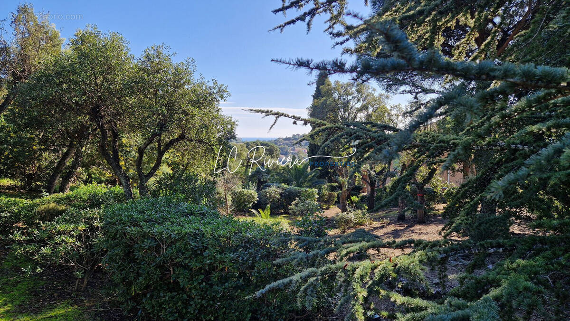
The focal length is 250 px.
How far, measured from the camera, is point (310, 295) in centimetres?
208

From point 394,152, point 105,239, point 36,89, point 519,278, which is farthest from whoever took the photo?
point 36,89

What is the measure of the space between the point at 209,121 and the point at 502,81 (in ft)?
24.3

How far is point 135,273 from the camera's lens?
3904 millimetres

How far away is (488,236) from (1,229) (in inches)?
455

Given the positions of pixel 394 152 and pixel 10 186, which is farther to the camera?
pixel 10 186

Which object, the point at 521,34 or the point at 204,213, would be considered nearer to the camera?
the point at 521,34

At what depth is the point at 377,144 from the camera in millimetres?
2322

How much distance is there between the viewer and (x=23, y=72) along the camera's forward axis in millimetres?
10906

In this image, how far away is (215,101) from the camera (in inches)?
327

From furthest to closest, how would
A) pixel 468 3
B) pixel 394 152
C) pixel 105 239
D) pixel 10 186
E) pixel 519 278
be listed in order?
pixel 10 186 > pixel 105 239 > pixel 468 3 > pixel 519 278 > pixel 394 152

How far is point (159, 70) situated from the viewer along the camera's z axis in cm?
748

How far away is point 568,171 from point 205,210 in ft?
16.3

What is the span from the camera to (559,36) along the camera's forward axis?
2.19 m

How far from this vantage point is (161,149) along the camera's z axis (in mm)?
8242

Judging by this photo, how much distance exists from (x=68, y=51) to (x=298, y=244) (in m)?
11.6

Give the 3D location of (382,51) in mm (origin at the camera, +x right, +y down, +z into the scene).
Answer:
(2034, -2273, 5316)

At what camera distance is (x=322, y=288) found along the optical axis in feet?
10.7

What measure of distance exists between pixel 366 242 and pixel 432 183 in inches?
419

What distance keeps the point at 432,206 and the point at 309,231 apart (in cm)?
1086

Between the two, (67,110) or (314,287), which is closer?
(314,287)

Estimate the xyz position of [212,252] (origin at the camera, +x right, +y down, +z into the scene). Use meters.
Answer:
(-0.98, 1.23, 3.41)

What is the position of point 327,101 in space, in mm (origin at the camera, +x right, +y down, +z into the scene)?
(3180, -4438, 19203)
